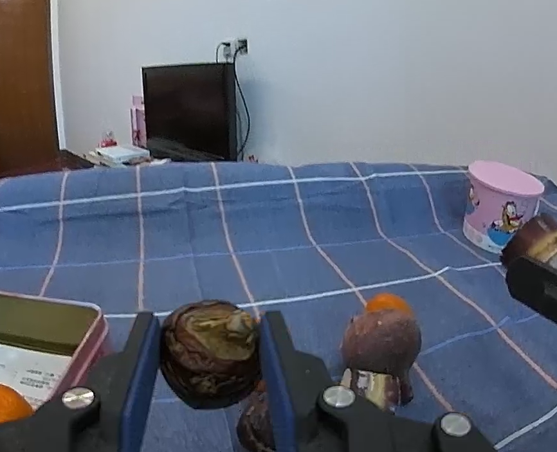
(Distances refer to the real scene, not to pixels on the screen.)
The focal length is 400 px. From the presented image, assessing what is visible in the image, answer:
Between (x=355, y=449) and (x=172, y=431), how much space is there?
153 mm

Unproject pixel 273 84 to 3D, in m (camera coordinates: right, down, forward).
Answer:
(-0.010, -0.598, 1.597)

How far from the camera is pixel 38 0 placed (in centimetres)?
314.0

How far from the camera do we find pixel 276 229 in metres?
0.43

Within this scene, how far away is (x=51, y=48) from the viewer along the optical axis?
11.284 ft

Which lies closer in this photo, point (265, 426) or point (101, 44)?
point (265, 426)

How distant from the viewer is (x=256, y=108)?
67.13 inches

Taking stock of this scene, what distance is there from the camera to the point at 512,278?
144 millimetres

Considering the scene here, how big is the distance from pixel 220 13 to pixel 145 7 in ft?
2.56

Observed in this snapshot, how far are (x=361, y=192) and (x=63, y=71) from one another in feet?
13.54

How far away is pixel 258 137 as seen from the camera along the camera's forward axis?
174.2 centimetres

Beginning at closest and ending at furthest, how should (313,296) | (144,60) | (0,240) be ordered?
(313,296)
(0,240)
(144,60)

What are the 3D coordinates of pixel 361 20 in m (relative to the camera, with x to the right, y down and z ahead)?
(0.314, -0.706, 1.224)

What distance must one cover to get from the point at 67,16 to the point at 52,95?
938mm

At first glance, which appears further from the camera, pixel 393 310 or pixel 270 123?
pixel 270 123

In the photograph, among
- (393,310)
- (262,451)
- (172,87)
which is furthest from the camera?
(172,87)

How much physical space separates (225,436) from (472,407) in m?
0.15

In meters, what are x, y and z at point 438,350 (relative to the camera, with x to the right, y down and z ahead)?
(0.117, 0.087, 0.256)

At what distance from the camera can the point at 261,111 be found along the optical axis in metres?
1.69

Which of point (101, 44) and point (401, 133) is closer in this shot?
point (401, 133)

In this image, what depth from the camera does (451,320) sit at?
0.29 metres

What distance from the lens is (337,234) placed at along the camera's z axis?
1.431ft

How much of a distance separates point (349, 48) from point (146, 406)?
141.6 centimetres
